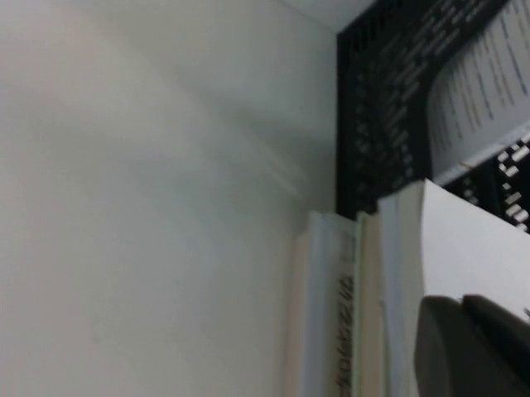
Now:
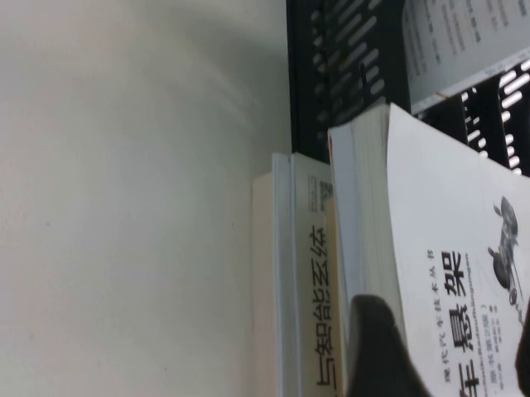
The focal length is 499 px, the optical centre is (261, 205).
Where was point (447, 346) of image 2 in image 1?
hidden
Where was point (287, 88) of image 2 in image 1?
[334, 166]
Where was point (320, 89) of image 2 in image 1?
[361, 166]
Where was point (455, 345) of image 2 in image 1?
hidden
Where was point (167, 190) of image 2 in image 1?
[219, 236]
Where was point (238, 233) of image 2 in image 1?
[278, 280]
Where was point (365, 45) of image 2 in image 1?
[397, 128]
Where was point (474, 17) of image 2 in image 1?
[487, 100]
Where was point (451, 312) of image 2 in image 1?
hidden
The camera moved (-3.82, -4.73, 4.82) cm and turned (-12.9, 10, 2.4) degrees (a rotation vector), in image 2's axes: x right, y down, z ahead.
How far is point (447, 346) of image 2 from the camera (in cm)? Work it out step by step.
In image 1: hidden, so can't triangulate
Depth ≈ 23.3 cm
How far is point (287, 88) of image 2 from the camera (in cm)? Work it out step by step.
In image 1: (334, 166)
Lens distortion: small
With the camera's turn undone = (334, 166) rotated by (12.9, -10, -2.4) degrees = (243, 48)
Disparity in x = 243 - 287 = -44 px
Pixels from centre = 243 - 261 = -18 px
Depth = (focal length × move right - pixels from centre × move ahead) / disparity = (499 × (-3.82) - (-18) × 4.82) / (-44) = (-1906.18 - (-86.76)) / (-44) = -1819.42 / (-44) = 41.4 cm
